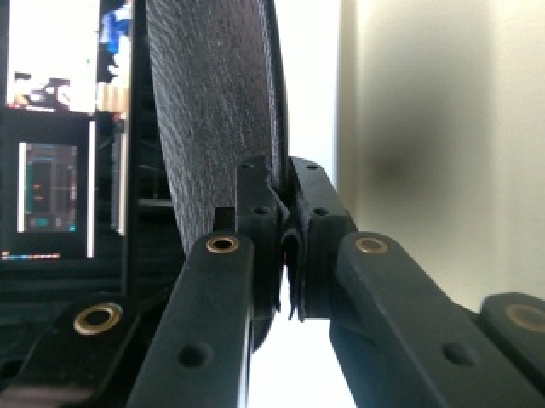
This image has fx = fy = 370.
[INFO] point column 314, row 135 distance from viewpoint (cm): 31
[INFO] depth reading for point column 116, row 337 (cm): 6
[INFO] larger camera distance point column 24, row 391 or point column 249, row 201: point column 249, row 201
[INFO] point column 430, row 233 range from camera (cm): 20
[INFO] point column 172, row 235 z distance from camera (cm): 194
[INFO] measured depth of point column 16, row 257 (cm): 149
